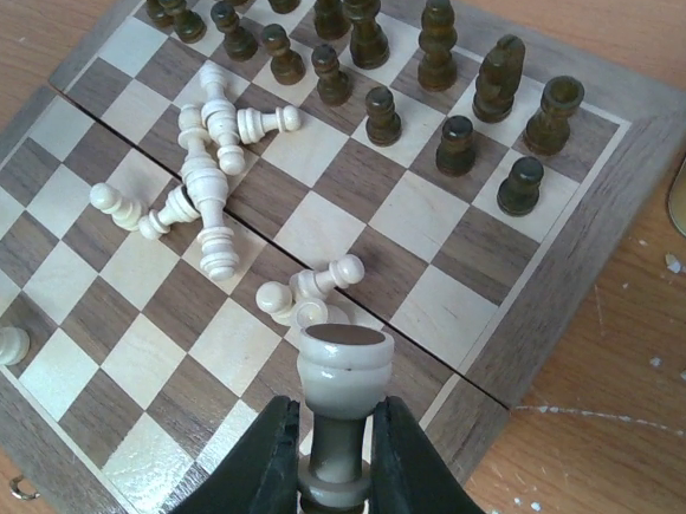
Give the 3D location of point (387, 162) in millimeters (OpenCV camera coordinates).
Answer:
(19, -41, 200)

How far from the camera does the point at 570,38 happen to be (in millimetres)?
227

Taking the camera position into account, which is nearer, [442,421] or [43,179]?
[442,421]

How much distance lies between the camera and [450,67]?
0.196m

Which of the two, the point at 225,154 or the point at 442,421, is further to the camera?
the point at 225,154

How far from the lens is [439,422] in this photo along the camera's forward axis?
16.7cm

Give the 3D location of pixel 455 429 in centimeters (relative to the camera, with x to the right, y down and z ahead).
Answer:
(4.0, 6.2, 16.6)

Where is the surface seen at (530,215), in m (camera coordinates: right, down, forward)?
(0.073, -0.016, 0.182)

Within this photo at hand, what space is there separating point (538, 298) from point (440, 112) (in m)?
0.089

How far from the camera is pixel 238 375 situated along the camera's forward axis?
0.187m

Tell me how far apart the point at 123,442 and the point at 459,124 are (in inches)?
7.25

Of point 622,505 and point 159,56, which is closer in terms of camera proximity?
point 622,505

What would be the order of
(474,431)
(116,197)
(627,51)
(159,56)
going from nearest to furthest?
(474,431), (116,197), (627,51), (159,56)

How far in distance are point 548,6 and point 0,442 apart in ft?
1.090

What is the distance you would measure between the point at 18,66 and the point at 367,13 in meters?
0.251

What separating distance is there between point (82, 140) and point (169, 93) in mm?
52

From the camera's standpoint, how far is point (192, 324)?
0.197 metres

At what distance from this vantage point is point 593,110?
0.621ft

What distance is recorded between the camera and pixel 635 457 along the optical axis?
17.5 cm

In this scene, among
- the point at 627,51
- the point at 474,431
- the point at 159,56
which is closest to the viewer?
the point at 474,431

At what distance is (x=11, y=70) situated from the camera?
29.7cm

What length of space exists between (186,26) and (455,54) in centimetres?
13.5

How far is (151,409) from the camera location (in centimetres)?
19.0
